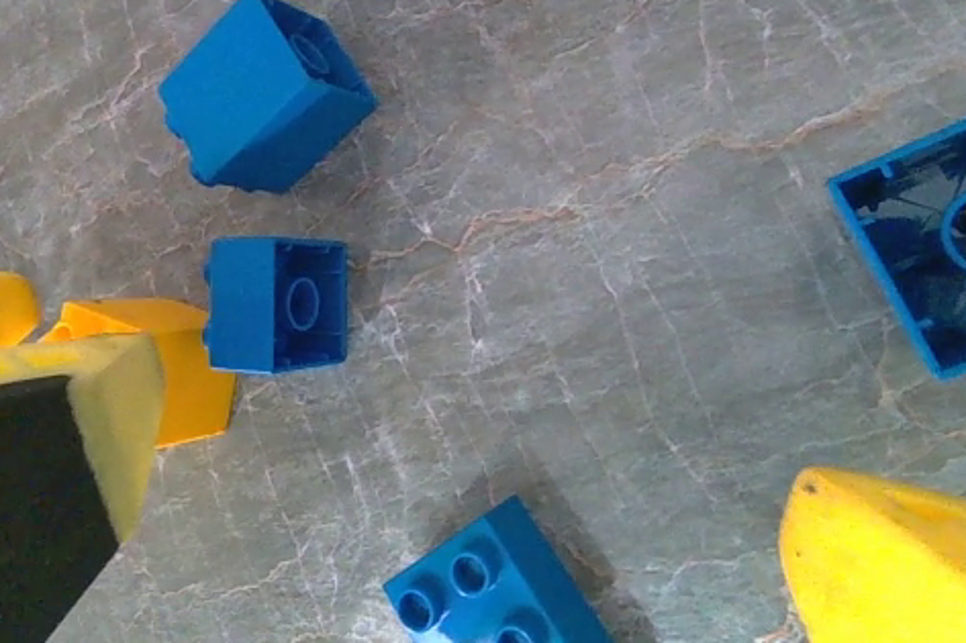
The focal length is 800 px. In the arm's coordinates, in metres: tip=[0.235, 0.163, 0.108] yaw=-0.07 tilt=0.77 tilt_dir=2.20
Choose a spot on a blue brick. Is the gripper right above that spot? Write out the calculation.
Blue brick: at (513, 623)
Spot straight below the gripper: (615, 409)
Offset right in the picture: about -0.015 m
Offset up in the picture: about -0.040 m
Picture right, in the arm's axes = (cos(yaw), sin(yaw)) = (cos(-0.07), sin(-0.07)) = (0.998, -0.070)
Picture up, in the arm's axes = (-sin(yaw), cos(yaw)) = (0.070, 0.998)
Move = offset right * picture right + offset up * picture up = -0.015 * (0.998, -0.070) + (-0.040) * (0.070, 0.998) = (-0.018, -0.039) m
Goal = tip + move = (0.235, 0.163) + (-0.018, -0.039) = (0.217, 0.124) m
Distance to move = sqrt((-0.018)^2 + (-0.039)^2) = 0.043 m
Lined up (within 0.02 m)? 0.043 >= 0.02, so no
